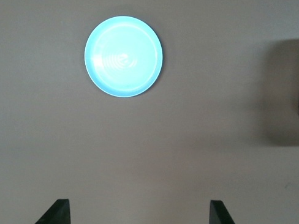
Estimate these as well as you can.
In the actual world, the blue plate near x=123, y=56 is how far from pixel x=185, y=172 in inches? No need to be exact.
The real-world distance between the blue plate near x=123, y=56 and pixel x=185, y=172 is approximately 13 in.
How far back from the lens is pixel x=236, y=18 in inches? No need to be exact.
From the lens, pixel x=236, y=18 is about 22 in away.
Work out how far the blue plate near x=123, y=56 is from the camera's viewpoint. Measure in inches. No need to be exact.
The distance between the lens and the blue plate near x=123, y=56 is 23 in.
